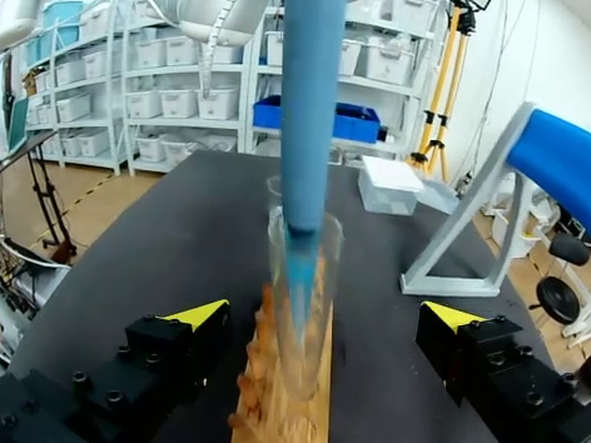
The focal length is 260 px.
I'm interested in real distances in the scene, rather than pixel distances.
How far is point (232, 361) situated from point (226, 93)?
1.830 meters

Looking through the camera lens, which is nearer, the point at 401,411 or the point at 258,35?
the point at 401,411

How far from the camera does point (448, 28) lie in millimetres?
1219

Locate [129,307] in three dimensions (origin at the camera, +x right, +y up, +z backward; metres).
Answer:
(-0.206, -0.104, -0.265)

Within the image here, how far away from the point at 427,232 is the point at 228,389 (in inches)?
16.17

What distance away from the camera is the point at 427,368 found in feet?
0.743

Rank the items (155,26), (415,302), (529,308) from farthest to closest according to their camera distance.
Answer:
(155,26), (529,308), (415,302)

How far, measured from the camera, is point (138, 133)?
2153mm

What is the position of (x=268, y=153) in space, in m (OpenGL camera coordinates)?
(-0.211, 0.516, -1.960)

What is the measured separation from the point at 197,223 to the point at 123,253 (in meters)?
0.135

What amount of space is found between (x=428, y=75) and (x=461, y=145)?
41.40 inches

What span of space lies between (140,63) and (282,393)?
7.912ft

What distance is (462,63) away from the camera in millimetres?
1579

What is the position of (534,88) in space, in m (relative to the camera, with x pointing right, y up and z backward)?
(2.318, 1.330, -1.543)

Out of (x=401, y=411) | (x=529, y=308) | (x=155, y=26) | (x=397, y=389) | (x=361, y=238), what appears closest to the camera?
(x=401, y=411)

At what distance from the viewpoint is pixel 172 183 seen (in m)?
0.517

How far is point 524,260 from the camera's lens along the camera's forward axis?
1530 mm

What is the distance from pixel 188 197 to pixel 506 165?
1.654 feet

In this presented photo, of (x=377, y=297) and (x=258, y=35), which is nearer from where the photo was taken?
(x=377, y=297)

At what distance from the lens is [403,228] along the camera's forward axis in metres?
0.447

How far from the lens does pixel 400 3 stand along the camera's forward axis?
3.719ft

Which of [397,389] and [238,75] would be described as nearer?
[397,389]

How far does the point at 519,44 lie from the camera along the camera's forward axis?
1357 millimetres
